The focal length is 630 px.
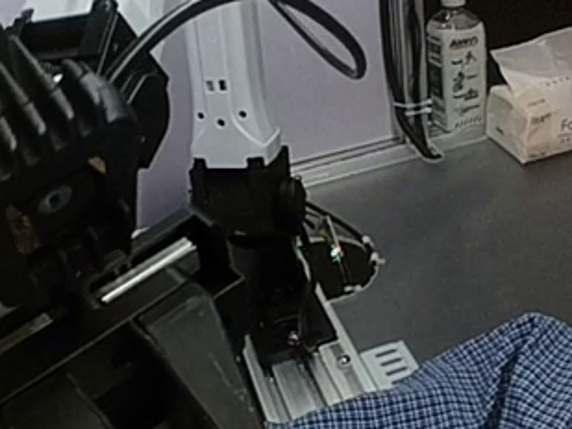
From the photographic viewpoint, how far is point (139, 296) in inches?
6.21

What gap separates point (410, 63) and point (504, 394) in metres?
0.46

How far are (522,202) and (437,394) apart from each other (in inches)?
12.92

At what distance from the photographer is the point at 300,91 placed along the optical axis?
73.2 centimetres

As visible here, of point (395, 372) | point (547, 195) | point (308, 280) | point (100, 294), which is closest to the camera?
point (100, 294)

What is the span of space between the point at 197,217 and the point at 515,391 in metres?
0.27

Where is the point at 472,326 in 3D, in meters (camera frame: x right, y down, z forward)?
(0.159, 0.095, 0.510)

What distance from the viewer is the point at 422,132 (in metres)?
0.77

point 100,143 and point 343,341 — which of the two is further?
point 343,341

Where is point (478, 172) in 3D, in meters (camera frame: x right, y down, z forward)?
(0.226, -0.048, 0.710)

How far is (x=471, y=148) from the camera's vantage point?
30.00 inches

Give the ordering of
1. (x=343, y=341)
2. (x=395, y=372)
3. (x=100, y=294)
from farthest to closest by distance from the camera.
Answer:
(x=343, y=341), (x=395, y=372), (x=100, y=294)

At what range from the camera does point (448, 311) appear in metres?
0.53

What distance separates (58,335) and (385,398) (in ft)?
0.96

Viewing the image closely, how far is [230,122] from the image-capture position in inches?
18.40

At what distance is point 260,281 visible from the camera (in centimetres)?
54.1

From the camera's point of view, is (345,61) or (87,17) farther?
(345,61)

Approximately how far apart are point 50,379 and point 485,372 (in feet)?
1.13

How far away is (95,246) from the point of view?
0.13m

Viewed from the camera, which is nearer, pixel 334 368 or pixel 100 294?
pixel 100 294

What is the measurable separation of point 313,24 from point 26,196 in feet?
2.15

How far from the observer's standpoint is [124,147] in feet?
0.35

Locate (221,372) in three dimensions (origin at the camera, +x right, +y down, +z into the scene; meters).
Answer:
(-0.015, 0.038, 0.146)
